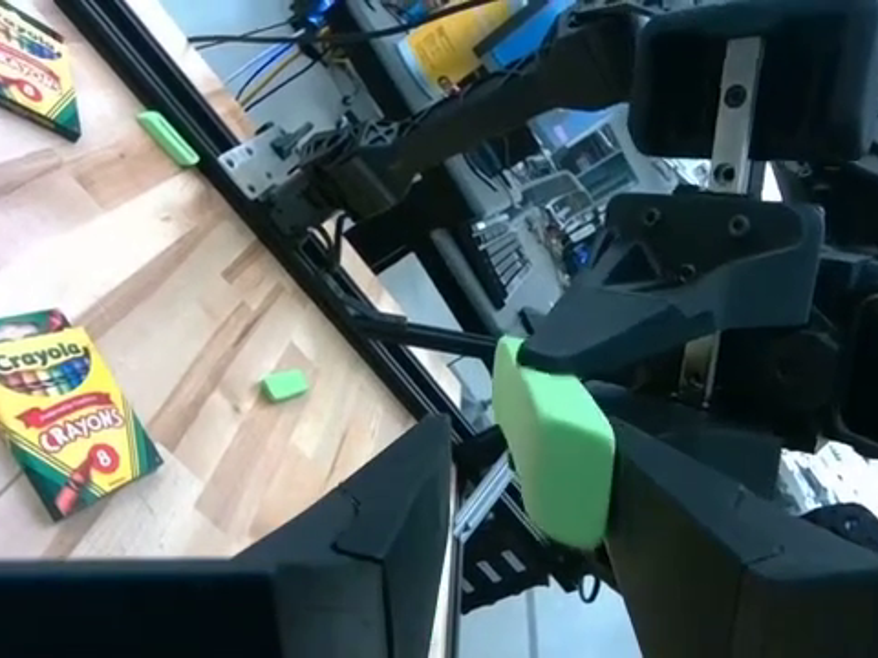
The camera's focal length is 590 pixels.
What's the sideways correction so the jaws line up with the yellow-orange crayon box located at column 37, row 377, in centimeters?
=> 24.3 centimeters left
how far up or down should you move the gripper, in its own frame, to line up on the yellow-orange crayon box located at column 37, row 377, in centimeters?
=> 7.4 centimeters down
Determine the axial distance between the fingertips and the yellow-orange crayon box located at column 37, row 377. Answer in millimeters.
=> about 192 millimeters
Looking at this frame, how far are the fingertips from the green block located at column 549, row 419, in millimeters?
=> about 17 millimeters
